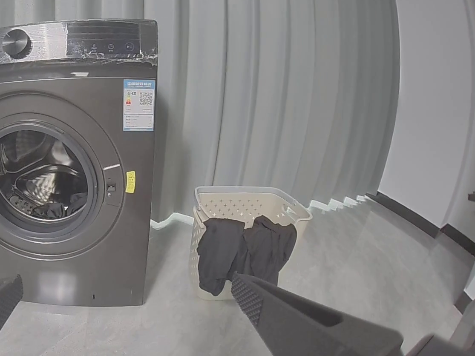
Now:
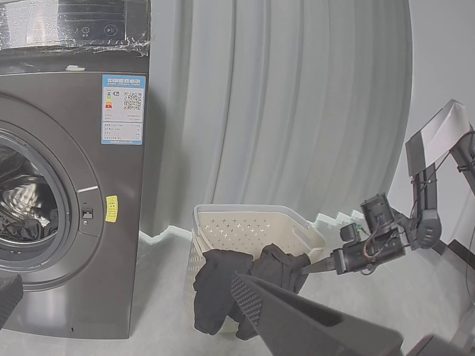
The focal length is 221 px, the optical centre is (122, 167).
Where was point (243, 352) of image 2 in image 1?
[244, 316]
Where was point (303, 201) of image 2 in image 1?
[296, 187]
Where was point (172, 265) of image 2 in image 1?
[177, 245]
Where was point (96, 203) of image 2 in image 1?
[118, 178]
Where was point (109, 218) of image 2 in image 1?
[128, 189]
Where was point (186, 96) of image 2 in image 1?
[185, 94]
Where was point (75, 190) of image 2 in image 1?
[101, 168]
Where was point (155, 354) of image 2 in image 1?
[166, 318]
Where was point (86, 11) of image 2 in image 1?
[110, 31]
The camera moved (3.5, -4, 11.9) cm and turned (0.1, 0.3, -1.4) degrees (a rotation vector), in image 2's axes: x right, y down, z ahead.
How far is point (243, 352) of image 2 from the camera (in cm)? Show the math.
In image 1: (244, 316)
Lens distortion: too large to triangulate
Depth ≈ 49.9 cm
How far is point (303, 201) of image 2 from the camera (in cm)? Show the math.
In image 1: (296, 187)
Lens distortion: too large to triangulate
Depth ≈ 110.9 cm
